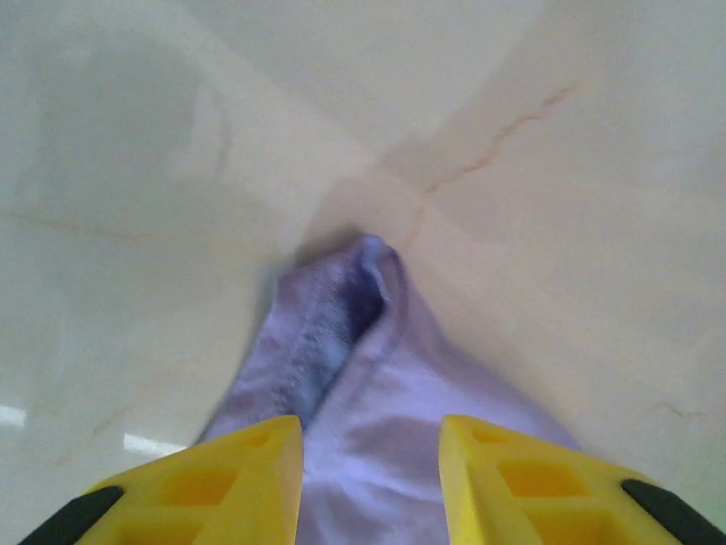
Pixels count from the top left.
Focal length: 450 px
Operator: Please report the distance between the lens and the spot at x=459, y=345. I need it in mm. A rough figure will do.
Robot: 178 millimetres.
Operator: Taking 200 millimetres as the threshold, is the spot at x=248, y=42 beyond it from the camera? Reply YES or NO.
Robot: NO.
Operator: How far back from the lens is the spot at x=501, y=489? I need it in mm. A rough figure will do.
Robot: 62 millimetres.
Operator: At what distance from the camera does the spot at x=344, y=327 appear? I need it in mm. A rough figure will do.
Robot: 143 millimetres.
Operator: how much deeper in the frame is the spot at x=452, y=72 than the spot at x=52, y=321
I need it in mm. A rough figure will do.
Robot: 26 millimetres.
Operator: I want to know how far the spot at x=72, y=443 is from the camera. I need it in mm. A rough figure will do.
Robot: 125 millimetres.
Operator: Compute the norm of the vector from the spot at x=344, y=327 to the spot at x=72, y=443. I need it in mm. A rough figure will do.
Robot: 84 millimetres.
